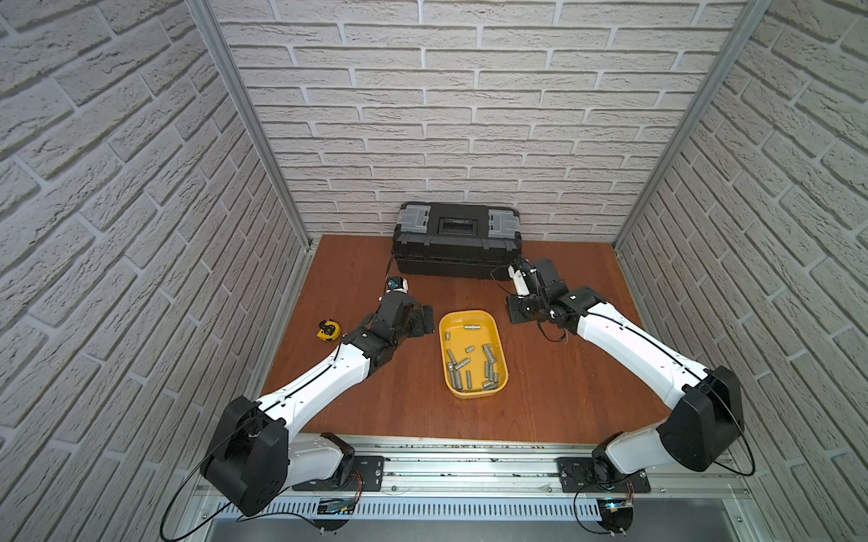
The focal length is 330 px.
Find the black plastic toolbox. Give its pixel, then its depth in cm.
(436, 240), 100.5 cm
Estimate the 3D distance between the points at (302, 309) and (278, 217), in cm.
31.5
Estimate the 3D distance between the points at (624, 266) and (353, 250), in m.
1.019
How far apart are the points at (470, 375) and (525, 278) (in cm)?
37.5
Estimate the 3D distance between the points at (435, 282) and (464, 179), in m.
0.357
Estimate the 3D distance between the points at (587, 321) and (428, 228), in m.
0.601
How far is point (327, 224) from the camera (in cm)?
121.6
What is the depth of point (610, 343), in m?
0.532
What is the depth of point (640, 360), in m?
0.486
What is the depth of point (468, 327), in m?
0.987
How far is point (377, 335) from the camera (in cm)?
65.1
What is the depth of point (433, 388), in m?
0.887
